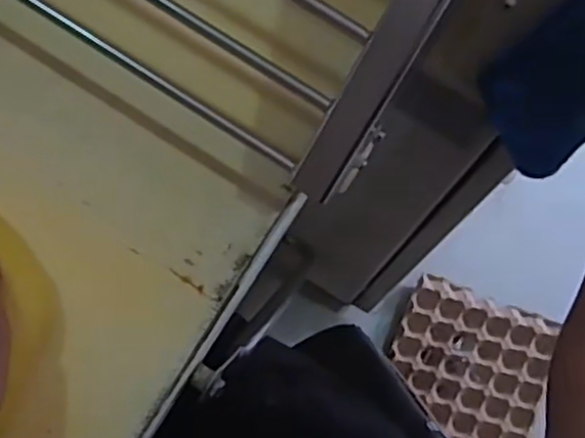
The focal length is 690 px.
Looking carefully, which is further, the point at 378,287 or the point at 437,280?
the point at 437,280

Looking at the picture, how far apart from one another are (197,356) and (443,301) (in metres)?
0.93

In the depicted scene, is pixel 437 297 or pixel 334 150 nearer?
pixel 334 150

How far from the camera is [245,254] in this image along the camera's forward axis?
0.43 meters

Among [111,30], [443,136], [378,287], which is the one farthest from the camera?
[378,287]

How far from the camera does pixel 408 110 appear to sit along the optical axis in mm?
766

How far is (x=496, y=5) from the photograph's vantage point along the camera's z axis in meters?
0.56

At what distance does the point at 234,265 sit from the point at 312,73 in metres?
0.13

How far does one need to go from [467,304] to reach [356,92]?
3.318 ft

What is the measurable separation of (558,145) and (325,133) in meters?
0.31

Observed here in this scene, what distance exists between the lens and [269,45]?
0.46 metres

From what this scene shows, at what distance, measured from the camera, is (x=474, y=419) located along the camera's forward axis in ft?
4.14

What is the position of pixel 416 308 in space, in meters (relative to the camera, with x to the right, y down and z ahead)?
(0.231, 0.169, 1.276)

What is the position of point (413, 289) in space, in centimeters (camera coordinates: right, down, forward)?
(22.4, 13.2, 127.5)

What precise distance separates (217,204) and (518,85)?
1.006 ft

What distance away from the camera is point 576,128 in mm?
577

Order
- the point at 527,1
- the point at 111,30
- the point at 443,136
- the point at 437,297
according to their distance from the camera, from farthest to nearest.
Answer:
the point at 437,297, the point at 443,136, the point at 527,1, the point at 111,30

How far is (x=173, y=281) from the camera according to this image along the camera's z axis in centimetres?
43.0

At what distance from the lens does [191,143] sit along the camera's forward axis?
1.448 feet

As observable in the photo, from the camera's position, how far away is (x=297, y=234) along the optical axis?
106.7cm

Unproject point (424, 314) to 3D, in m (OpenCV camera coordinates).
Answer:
(0.247, 0.181, 1.280)

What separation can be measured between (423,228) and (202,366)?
500 millimetres

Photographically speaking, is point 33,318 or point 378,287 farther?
point 378,287
